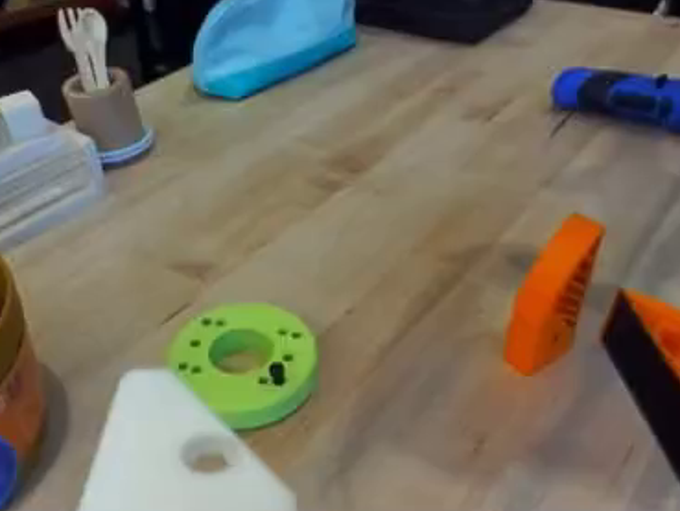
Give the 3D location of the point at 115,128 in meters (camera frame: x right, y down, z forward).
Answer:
(-0.199, -0.113, 0.588)

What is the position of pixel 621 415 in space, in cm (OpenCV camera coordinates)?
(15.1, 8.6, 36.8)

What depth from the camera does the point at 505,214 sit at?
52.5cm

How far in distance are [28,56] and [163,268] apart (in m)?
3.143

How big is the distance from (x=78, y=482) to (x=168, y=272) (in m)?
0.178

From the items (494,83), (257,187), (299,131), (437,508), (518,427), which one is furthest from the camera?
(494,83)

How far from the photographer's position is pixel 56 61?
308.5cm

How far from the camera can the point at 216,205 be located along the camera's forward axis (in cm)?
54.7

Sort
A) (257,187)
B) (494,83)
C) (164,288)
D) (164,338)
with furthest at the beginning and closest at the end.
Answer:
(494,83), (257,187), (164,288), (164,338)

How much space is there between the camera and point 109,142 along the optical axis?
1.938 ft

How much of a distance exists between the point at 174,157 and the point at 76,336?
238mm

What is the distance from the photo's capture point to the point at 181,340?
0.391 m

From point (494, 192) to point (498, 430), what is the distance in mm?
242

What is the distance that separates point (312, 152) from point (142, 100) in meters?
0.226

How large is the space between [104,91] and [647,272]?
0.450 m

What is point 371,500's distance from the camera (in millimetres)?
326

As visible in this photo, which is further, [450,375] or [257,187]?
[257,187]

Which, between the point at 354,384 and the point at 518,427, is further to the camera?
the point at 354,384

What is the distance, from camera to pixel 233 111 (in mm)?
689

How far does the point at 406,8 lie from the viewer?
0.825 m

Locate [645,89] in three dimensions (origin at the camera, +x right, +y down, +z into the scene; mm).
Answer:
(267, -145, 618)

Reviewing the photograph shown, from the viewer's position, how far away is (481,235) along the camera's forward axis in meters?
0.505

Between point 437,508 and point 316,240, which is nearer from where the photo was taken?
point 437,508
